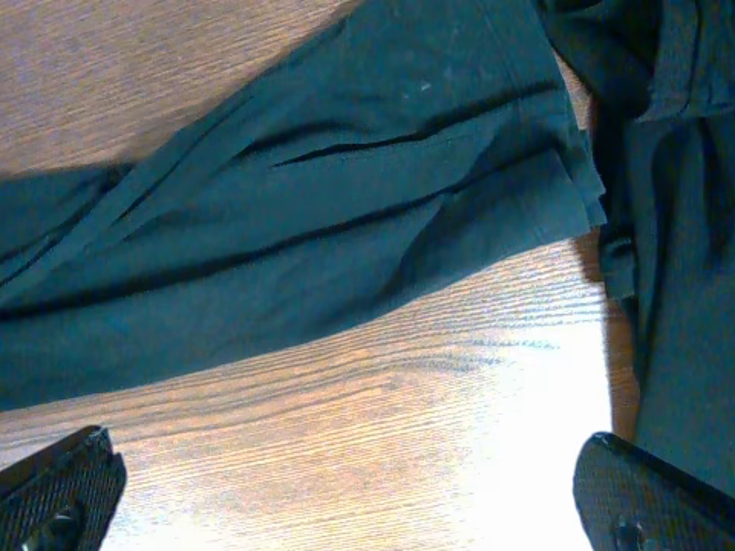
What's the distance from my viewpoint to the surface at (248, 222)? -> around 28.6 cm
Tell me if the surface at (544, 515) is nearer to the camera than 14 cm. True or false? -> false
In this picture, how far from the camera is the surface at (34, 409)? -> around 31.1 cm
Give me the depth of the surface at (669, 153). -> around 24.0 cm
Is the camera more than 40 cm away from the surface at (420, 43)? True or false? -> false
